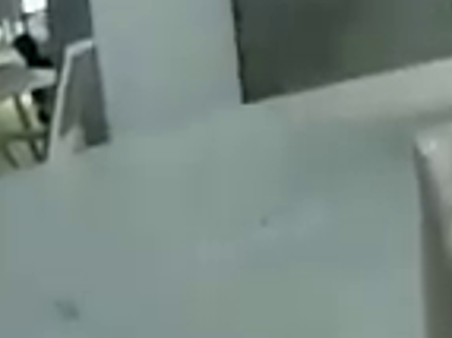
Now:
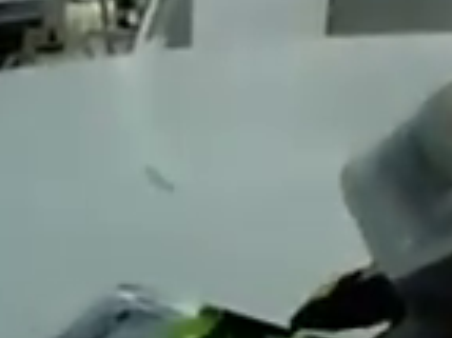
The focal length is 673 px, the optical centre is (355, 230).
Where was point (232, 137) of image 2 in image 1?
[136, 243]
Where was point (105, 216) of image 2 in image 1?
out of view
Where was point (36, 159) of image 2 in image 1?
out of view
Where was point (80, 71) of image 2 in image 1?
out of view
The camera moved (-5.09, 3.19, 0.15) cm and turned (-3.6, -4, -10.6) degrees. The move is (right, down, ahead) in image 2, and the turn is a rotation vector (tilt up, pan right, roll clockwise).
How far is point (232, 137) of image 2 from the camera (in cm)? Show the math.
In image 1: (136, 243)
Lens distortion: too large to triangulate
Estimated depth: about 73.8 cm
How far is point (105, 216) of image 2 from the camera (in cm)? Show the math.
In image 1: out of view, so can't triangulate
Estimated depth: about 54.2 cm
